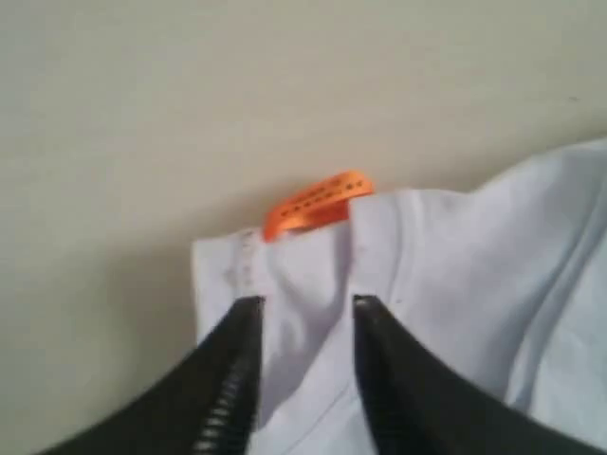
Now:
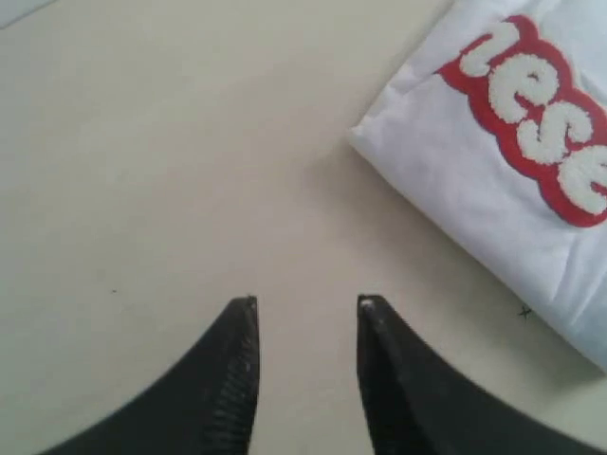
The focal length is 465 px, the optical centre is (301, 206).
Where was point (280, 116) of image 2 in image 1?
out of view
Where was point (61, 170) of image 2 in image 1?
out of view
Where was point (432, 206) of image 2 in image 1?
out of view
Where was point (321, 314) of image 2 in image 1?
out of view
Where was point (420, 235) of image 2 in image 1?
out of view
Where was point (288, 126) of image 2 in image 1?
out of view
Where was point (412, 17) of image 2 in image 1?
out of view
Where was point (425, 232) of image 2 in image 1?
out of view
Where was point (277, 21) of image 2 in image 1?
out of view
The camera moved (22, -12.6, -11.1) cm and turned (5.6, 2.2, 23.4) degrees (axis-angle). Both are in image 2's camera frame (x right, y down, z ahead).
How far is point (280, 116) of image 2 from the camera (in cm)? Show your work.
In image 1: out of view, so can't triangulate
Depth ≈ 33.7 cm
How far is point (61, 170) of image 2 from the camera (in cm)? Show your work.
In image 1: out of view, so can't triangulate
Depth ≈ 33.6 cm
